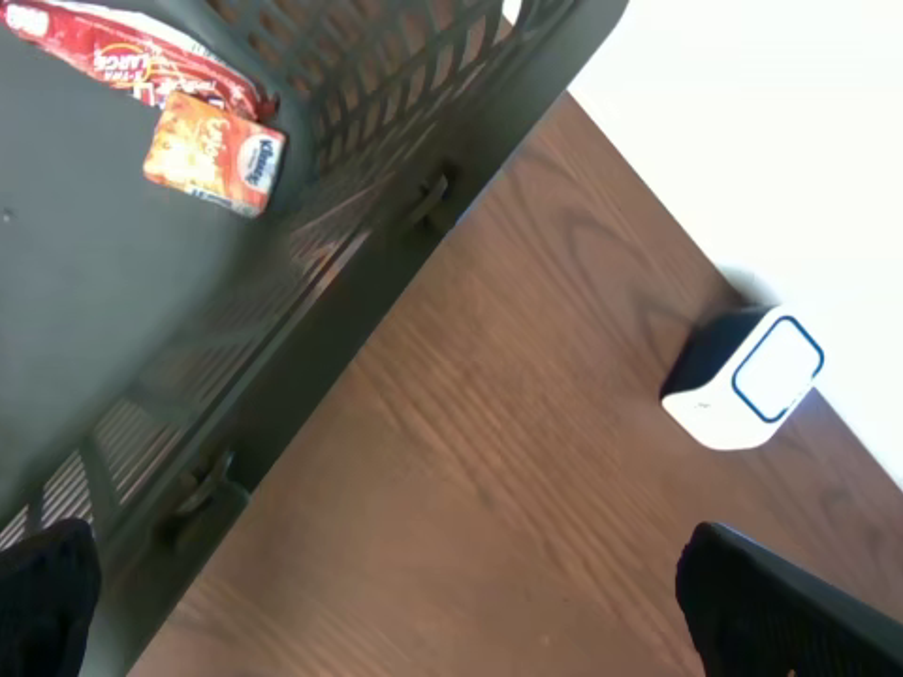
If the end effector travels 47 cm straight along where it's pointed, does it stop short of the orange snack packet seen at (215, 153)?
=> no
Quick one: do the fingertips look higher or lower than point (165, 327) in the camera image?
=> lower
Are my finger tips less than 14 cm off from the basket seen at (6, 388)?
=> no
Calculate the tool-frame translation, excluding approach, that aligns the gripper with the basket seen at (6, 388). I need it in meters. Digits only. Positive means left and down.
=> (0.212, 0.102)
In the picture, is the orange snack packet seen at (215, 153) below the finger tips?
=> no
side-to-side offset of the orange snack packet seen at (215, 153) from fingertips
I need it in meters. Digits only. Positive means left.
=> 0.101
